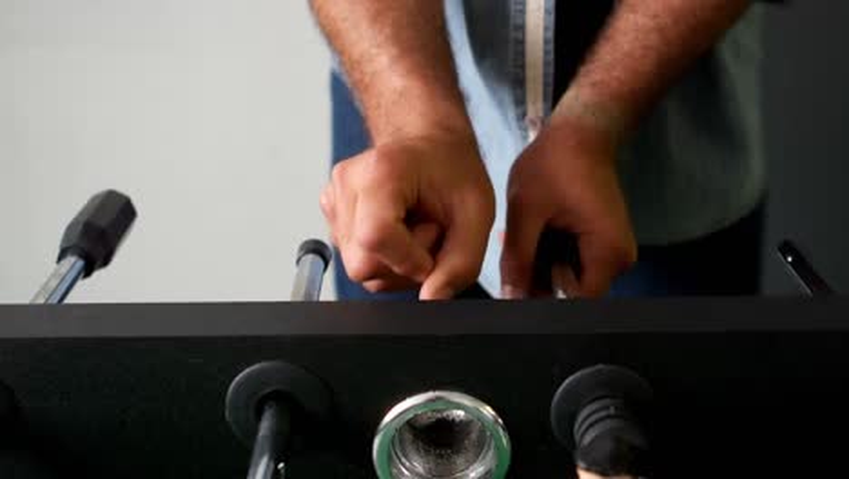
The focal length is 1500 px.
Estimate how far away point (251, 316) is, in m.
0.78
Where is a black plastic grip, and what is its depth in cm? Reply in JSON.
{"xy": [98, 229], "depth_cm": 101.4}
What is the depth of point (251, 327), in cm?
76.8
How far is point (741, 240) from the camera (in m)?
1.28
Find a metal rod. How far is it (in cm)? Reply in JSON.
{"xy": [60, 282], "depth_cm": 95.5}
